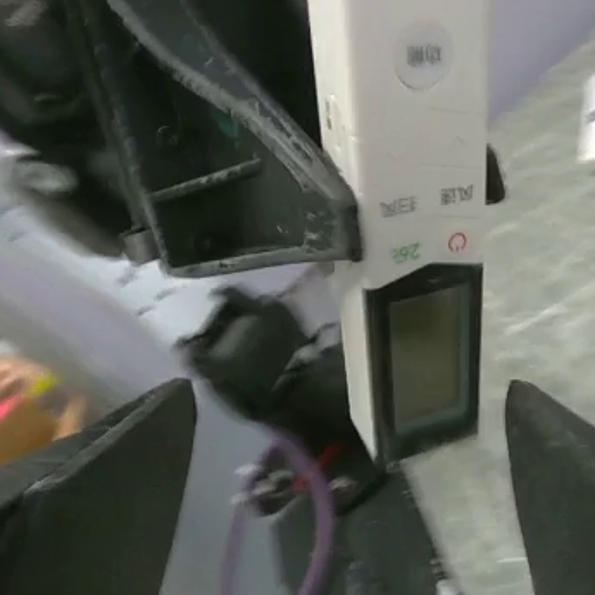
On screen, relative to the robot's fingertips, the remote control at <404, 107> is higher.
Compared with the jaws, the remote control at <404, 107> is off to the right.
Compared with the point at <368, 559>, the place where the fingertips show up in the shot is higher.
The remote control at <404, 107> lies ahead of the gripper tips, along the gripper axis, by 0.030 m.
